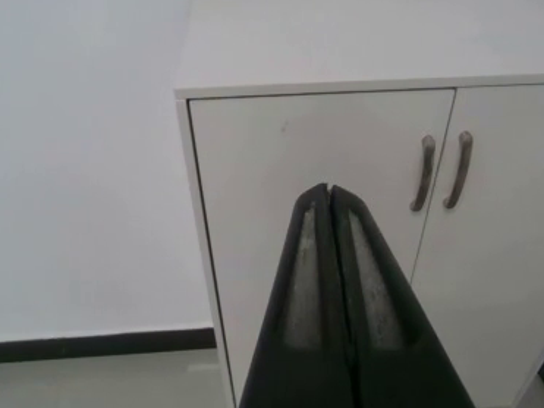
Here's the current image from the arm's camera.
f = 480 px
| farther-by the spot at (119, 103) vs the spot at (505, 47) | 21.2 cm |
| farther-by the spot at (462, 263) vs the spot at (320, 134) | 11.6 cm |
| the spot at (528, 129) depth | 41.8 cm |
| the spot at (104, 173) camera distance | 70.6 cm |
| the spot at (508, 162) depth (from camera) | 43.9 cm |
